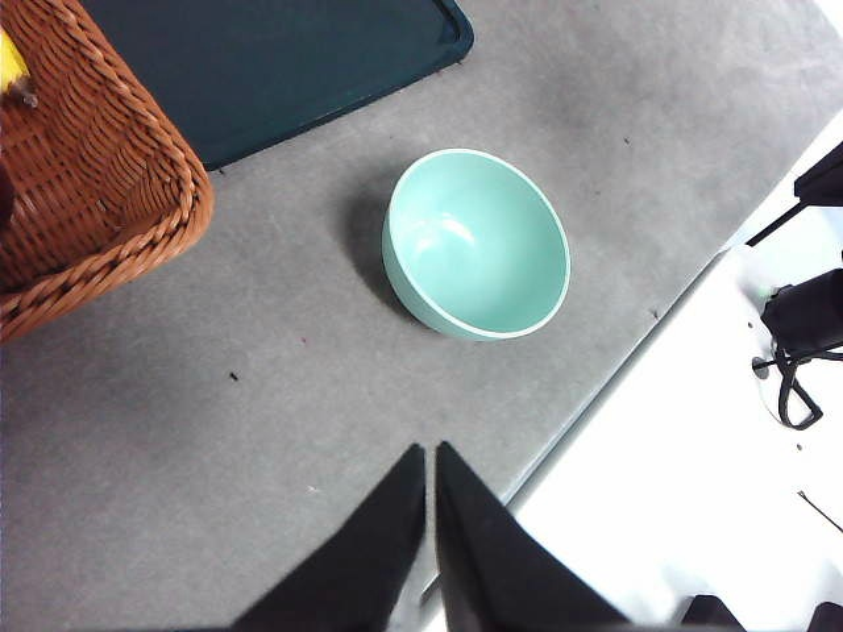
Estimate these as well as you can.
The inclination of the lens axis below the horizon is 58°.
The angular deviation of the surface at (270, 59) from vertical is 89°.
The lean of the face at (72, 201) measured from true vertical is 88°.
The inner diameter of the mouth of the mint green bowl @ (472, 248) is 114mm.
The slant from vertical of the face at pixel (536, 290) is 30°.
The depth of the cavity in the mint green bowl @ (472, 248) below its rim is 52mm.
